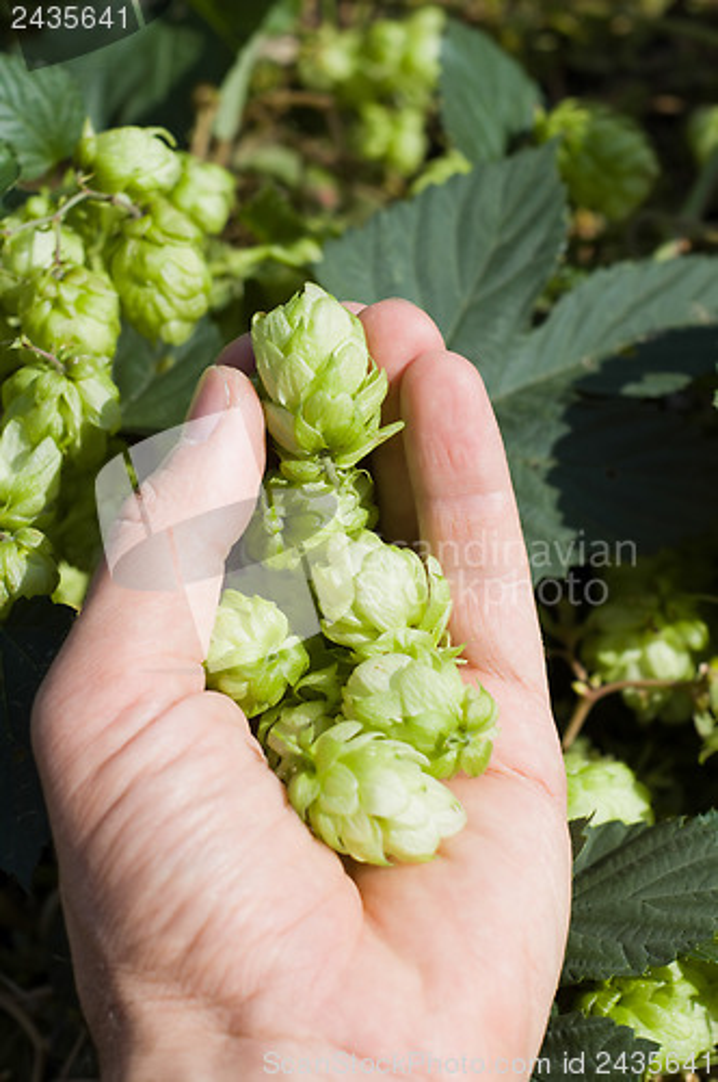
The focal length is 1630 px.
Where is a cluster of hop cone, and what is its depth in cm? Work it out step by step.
Location: (366, 600)
Edge pixels: (293, 301), (388, 860)
Apparent size = √((388 - 293)² + (860 - 301)²) = 567 px
Actual size ≈ 10.0 cm
Depth = focal length · actual size / apparent size = 1630 · 10.0 / 567 = 28.7 cm
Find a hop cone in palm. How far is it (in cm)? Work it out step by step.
Location: (318, 384)
Edge pixels: (297, 295), (340, 466)
Apparent size = √((340 - 297)² + (466 - 295)²) = 176 px
Actual size ≈ 3.1 cm
Depth = focal length · actual size / apparent size = 1630 · 3.1 / 176 = 28.7 cm
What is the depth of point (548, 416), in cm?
39.8
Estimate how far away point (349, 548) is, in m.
0.290
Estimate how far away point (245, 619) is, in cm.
28.7
